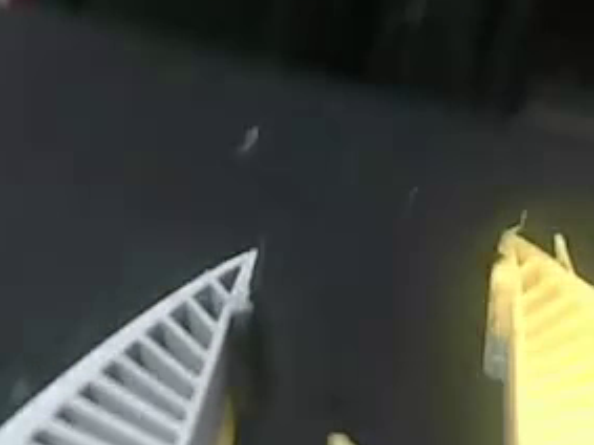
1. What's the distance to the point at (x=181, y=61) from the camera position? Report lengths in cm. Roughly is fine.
43 centimetres
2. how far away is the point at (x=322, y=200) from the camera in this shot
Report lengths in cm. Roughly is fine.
38 centimetres
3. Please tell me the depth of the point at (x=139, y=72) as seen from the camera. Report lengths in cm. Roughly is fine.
42 centimetres
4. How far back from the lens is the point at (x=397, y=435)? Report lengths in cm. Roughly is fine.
31 centimetres
